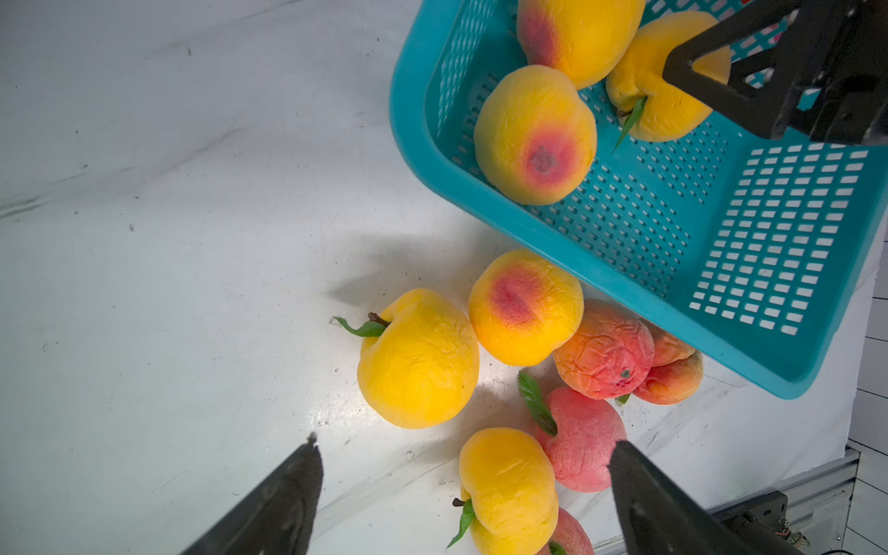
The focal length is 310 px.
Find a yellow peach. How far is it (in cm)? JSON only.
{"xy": [575, 35], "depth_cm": 18.4}
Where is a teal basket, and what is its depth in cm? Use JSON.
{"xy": [719, 228], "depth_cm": 30.7}
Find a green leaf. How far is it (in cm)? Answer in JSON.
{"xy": [633, 118], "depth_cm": 23.7}
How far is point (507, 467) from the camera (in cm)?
20.9
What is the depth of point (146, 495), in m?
0.20
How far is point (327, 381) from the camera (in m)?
0.22
